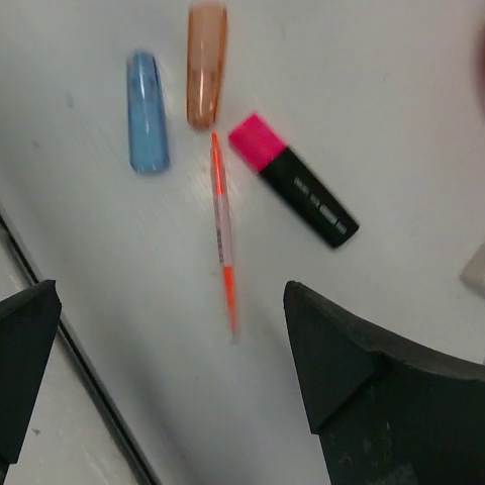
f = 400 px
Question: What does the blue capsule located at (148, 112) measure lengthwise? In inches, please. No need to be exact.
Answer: 3in

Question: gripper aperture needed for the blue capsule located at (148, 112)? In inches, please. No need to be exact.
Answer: 1in

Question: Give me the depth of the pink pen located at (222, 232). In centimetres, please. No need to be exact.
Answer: 27cm

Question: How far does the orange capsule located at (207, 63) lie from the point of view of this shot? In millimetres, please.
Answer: 269mm

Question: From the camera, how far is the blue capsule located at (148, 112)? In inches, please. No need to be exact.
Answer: 11in

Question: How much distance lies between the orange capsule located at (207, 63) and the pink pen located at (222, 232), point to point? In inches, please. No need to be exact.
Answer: 5in

